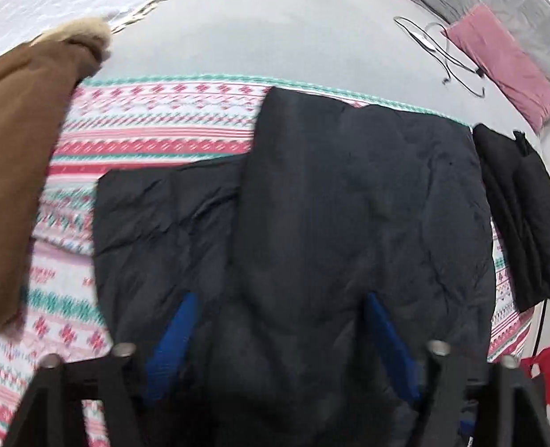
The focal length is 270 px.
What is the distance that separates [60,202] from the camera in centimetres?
20.0

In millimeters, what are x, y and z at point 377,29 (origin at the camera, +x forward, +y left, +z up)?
(565, -272, 524)

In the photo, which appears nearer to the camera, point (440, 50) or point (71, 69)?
point (71, 69)

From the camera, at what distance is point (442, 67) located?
23.54 inches

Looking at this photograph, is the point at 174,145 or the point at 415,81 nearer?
the point at 174,145

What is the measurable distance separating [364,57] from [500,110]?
25.20 inches

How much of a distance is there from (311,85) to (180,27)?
0.25 metres

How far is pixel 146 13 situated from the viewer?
36.0cm

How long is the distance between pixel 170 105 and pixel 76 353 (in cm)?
27.3

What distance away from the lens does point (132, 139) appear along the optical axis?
0.822 ft

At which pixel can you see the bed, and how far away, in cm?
(290, 34), 42.3 cm

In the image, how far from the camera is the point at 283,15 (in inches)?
17.94

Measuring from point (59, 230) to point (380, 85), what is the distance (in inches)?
20.34

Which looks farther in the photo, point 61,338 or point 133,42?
point 133,42

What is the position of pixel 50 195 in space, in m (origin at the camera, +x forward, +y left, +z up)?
(0.199, 0.218, 0.028)

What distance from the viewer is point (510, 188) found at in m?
0.34

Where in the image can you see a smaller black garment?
(525, 220)

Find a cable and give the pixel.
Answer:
[445, 52]

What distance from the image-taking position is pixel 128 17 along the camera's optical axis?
340 mm

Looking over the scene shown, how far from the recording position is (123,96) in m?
0.27
